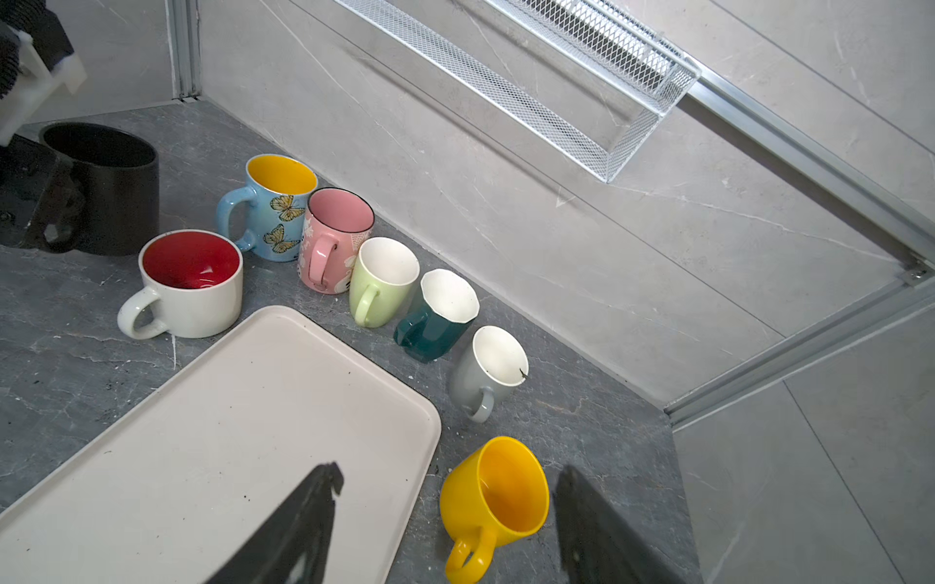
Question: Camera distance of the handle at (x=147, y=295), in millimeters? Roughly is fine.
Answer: 309 mm.

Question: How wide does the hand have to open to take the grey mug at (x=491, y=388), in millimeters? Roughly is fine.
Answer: 71 mm.

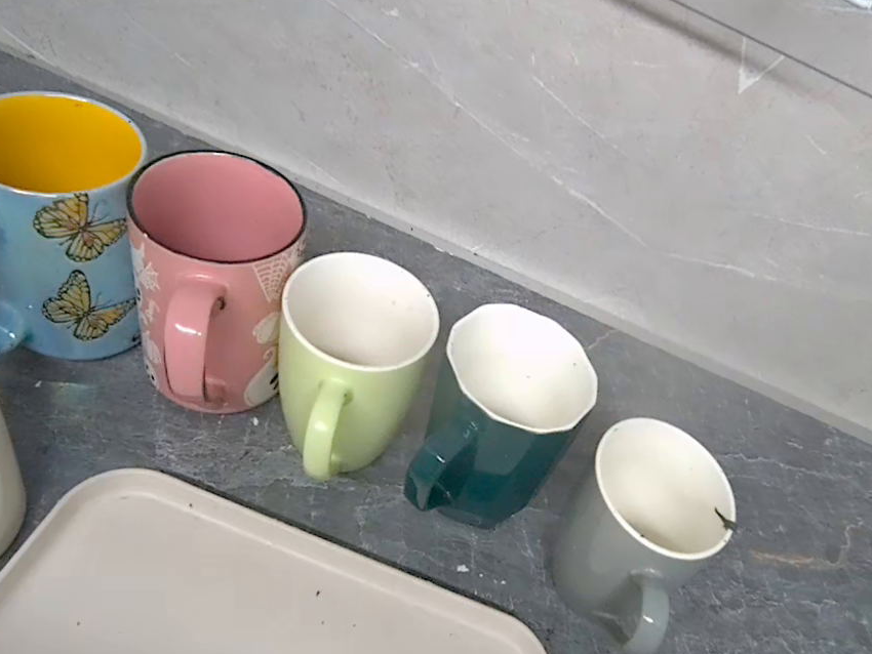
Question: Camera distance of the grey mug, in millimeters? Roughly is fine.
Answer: 349 mm.

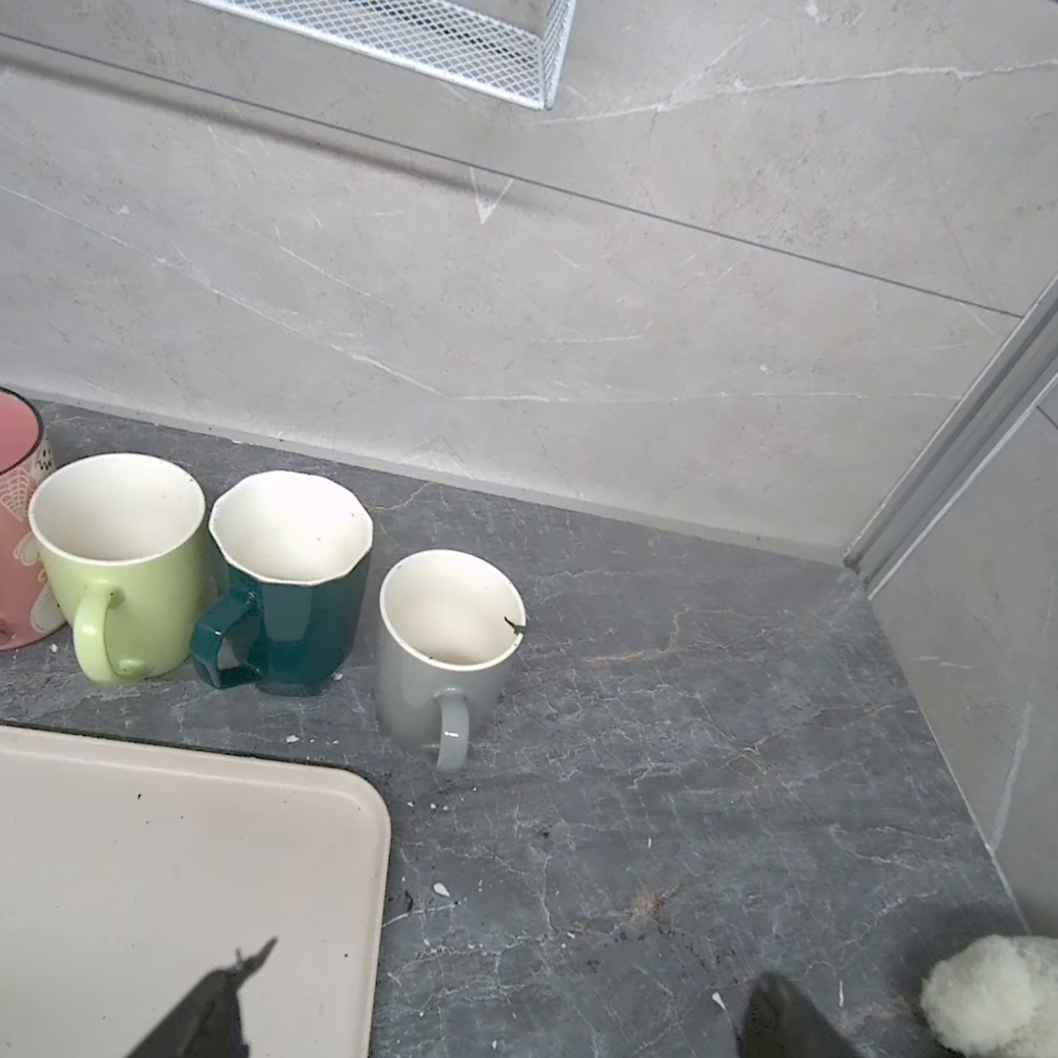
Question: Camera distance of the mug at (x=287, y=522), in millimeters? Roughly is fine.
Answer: 386 mm.

